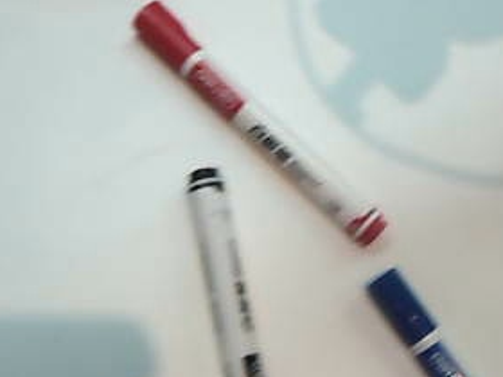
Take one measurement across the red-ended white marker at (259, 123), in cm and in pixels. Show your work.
Physical size ≈ 14.3 cm
Edge pixels: (140, 10), (377, 235)
Size in the image = √((377 - 140)² + (235 - 10)²) = 327 px
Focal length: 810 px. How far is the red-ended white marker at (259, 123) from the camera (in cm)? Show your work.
Depth = focal length · physical size / size in the image = 810 · 14.3 / 327 = 35.4 cm
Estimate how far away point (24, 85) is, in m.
0.357
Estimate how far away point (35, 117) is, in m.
0.353
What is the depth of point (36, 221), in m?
0.340
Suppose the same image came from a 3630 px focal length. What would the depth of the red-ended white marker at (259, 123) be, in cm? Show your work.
Depth = focal length · physical size / size in the image = 3630 · 14.3 / 327 = 158.7 cm
